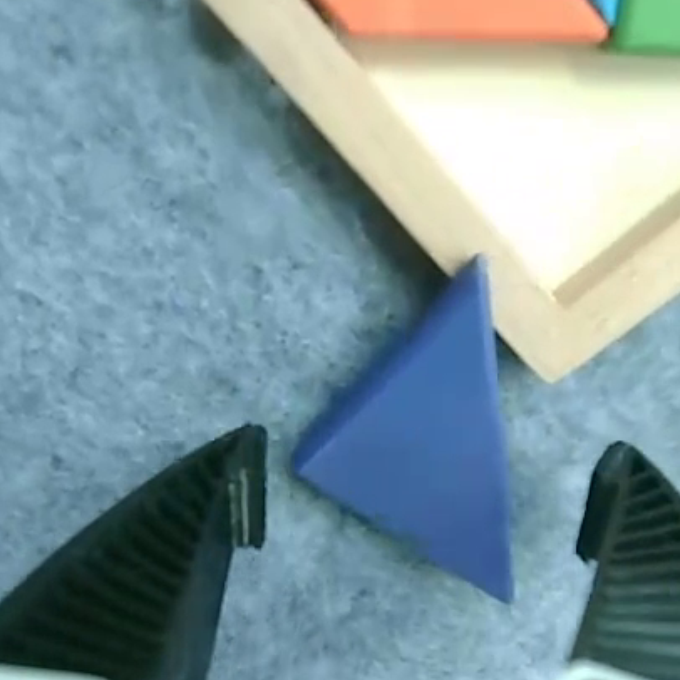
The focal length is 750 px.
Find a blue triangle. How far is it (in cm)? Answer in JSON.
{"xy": [407, 449], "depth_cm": 11.9}
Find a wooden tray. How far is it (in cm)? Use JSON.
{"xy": [605, 176], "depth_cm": 11.4}
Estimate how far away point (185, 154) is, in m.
0.116
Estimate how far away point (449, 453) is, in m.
0.118
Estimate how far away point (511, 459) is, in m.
0.132
